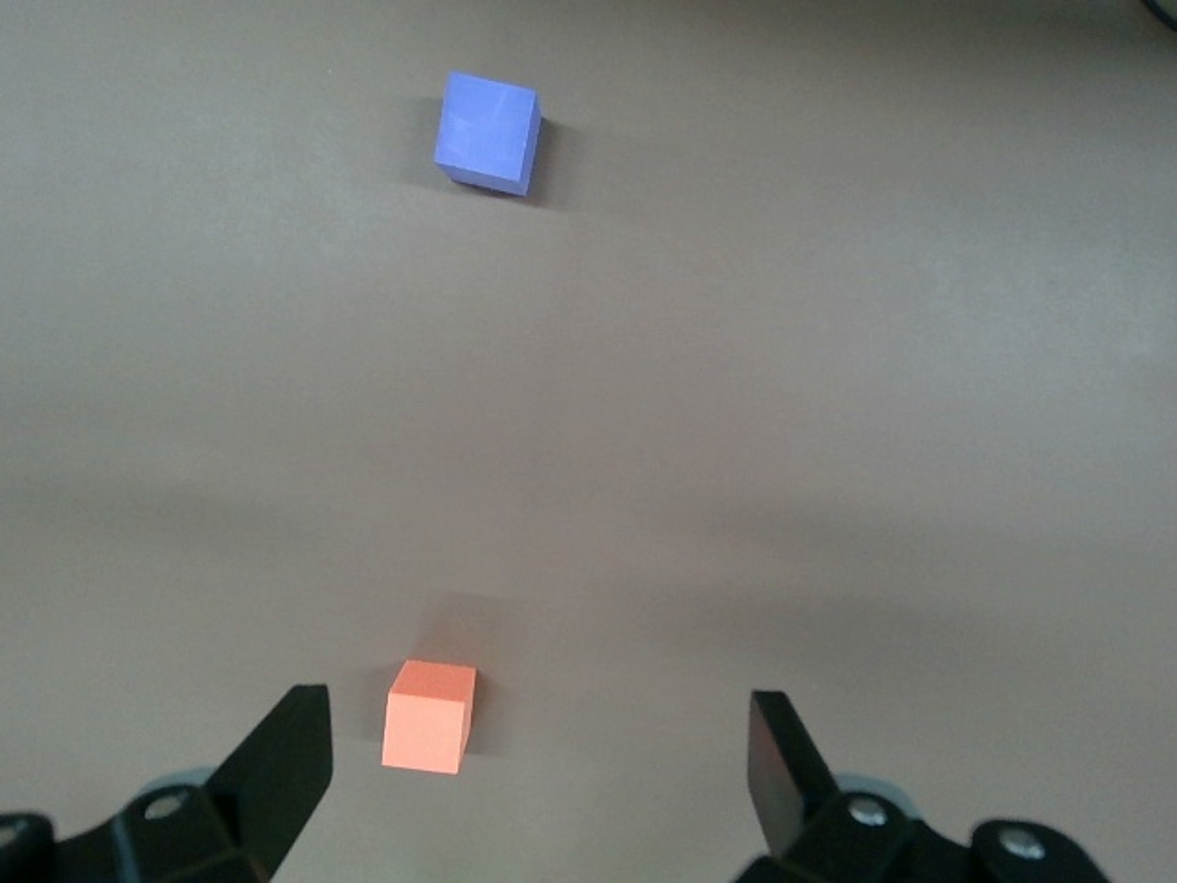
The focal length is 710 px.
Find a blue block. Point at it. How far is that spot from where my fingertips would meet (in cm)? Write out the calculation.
Where the fingertips would meet: pixel (546, 703), depth ≈ 16.4 cm
Blue block: pixel (488, 133), depth ≈ 48.1 cm
Ahead = object depth - fingertip depth = 48.1 - 16.4 = 31.7 cm
Right of the fingertips ≈ -6.0 cm
Down from the fingertips ≈ -27.1 cm
Total distance = √(ahead² + right² + down²) = √(31.7² + (-6.0)² + (-27.1)²) = 42.1 cm
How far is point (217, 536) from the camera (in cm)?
58.4
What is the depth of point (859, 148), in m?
0.54
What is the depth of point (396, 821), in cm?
63.2
